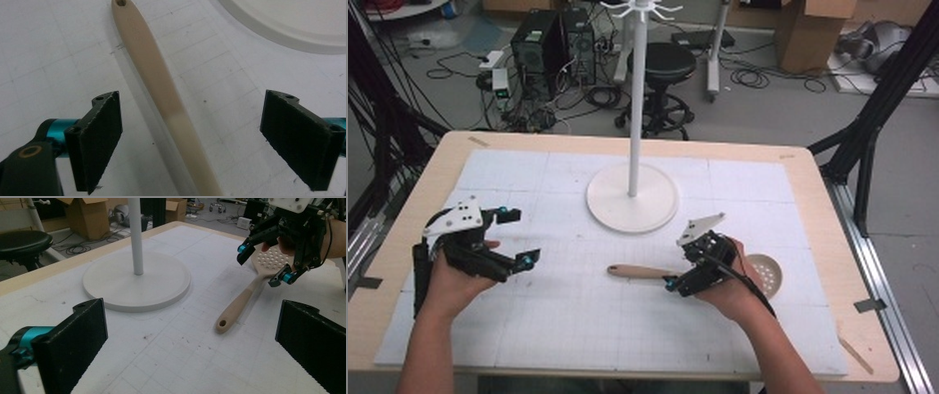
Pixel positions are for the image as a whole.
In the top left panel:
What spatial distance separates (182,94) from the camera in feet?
0.493

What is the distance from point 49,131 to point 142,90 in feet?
0.274

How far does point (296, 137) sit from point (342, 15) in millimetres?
159

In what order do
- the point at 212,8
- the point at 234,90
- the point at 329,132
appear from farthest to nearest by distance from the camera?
1. the point at 212,8
2. the point at 234,90
3. the point at 329,132

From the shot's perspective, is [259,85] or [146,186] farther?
[259,85]

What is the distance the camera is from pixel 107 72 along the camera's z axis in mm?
154

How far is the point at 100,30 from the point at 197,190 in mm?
148

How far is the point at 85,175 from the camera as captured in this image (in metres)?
0.066

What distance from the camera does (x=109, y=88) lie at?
0.149 metres

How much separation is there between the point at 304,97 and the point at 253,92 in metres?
0.041

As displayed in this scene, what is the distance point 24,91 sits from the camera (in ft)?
0.479

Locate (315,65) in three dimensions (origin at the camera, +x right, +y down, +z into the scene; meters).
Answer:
(0.121, -0.028, 0.164)

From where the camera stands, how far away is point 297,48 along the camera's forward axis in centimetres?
16.7

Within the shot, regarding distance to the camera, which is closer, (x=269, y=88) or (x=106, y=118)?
(x=106, y=118)

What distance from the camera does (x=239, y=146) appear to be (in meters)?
0.140

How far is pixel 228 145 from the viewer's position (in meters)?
0.139

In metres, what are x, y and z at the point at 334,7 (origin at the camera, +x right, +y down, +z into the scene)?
(0.143, -0.080, 0.170)
